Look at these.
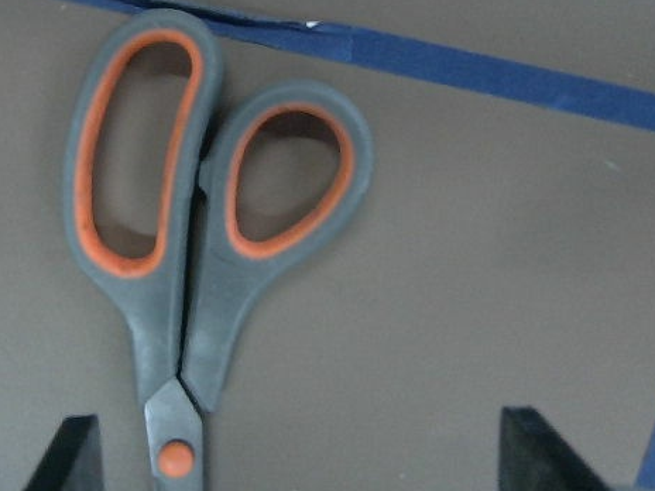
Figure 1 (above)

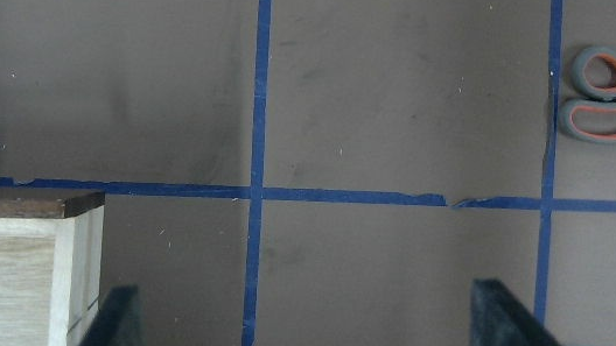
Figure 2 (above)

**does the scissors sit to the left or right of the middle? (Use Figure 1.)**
Left.

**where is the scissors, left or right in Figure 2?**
Right.

